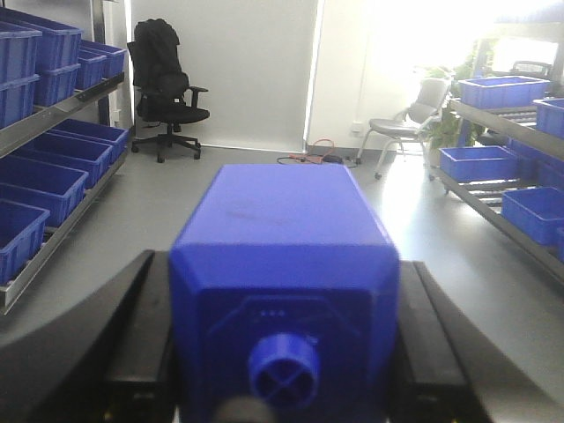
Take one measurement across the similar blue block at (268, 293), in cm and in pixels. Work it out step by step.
True size: about 4.1 cm
Edges: (171, 293), (397, 293)
Apparent size = 397 - 171 = 226 px
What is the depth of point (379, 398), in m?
0.083
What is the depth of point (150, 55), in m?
3.631
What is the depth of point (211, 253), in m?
0.079
